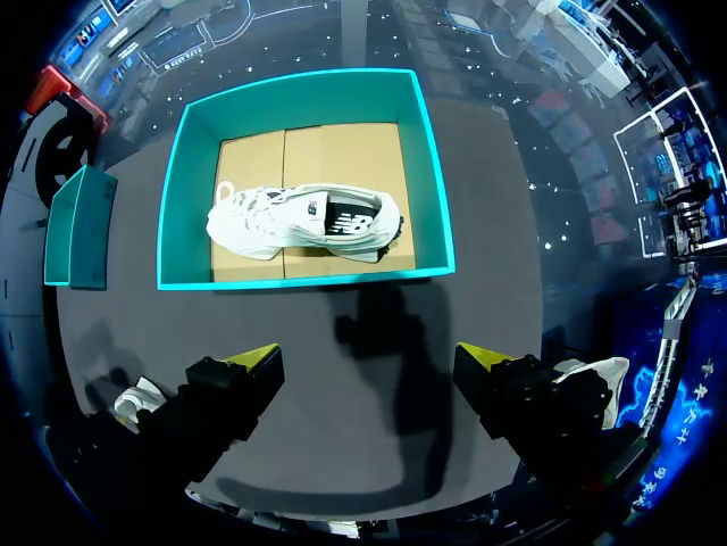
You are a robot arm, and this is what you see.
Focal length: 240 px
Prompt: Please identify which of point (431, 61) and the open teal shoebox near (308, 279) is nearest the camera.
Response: the open teal shoebox near (308, 279)

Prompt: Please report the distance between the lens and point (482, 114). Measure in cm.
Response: Maybe 42.8 centimeters.

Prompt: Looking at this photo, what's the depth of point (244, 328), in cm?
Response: 36.1 centimeters or so.

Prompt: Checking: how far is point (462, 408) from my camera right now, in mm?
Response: I'd estimate 368 millimeters.

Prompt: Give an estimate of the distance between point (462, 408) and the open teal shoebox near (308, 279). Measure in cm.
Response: roughly 37.5 centimeters

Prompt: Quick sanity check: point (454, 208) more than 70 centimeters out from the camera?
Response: No

